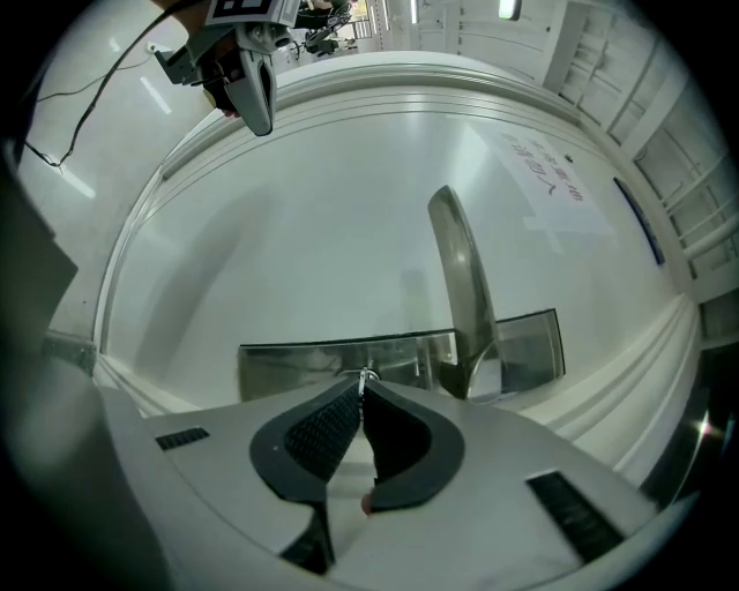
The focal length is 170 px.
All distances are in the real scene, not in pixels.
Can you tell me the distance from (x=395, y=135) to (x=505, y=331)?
33.0 centimetres

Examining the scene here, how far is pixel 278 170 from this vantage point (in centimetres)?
23.9

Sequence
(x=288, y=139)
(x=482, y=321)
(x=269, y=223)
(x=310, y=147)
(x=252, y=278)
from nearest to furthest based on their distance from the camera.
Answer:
(x=482, y=321) < (x=252, y=278) < (x=269, y=223) < (x=310, y=147) < (x=288, y=139)

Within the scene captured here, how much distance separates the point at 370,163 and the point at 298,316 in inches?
8.93

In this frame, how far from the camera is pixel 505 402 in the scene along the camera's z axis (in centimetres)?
11.3

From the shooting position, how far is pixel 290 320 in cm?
16.0

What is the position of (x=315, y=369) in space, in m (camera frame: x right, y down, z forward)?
(-0.045, 0.066, 0.138)

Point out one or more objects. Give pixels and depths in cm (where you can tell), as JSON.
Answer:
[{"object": "door handle", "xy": [462, 278], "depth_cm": 8.7}, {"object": "key", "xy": [364, 373]}, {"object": "long metal lock plate", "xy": [301, 361], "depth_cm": 14.2}]

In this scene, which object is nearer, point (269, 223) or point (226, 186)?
point (269, 223)

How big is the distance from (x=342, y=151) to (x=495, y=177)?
0.776 feet

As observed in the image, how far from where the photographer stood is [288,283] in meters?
0.17

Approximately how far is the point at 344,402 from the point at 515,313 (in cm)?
16.7

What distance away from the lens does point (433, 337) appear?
0.14 metres

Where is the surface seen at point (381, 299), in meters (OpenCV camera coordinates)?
(0.011, 0.006, 0.157)

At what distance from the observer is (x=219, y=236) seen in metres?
0.21

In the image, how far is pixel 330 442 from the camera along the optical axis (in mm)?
67

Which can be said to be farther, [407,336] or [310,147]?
[310,147]

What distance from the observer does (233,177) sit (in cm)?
26.2
